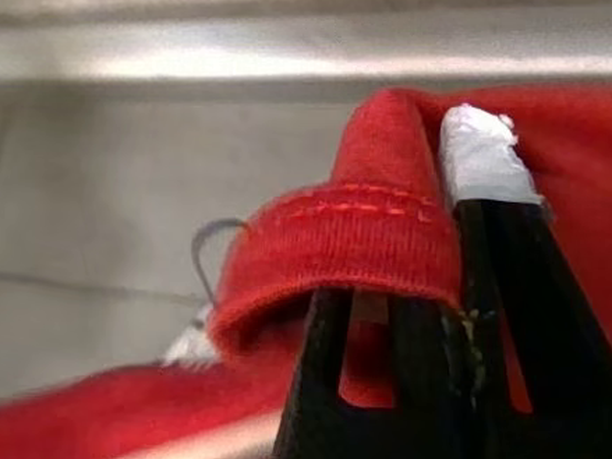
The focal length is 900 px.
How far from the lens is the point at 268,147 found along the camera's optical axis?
1.034m

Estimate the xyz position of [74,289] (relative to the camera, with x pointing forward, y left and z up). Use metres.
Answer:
(1.147, 0.285, -0.073)

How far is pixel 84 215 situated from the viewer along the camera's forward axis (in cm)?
116.5

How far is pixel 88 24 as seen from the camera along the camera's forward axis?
2.961ft

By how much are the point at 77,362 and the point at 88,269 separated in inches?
4.43

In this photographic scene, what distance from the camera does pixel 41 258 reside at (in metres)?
1.185

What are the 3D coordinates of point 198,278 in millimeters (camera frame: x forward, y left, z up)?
(1058, 121, -55)

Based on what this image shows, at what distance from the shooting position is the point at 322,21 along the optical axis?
0.799 meters

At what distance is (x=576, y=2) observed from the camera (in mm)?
675

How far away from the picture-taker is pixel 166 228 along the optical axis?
1092 millimetres

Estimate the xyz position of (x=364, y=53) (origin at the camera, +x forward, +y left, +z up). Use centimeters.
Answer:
(86.9, -5.9, 17.1)

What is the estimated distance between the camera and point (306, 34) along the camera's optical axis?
0.843 metres

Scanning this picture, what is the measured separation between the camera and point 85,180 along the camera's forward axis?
46.34 inches
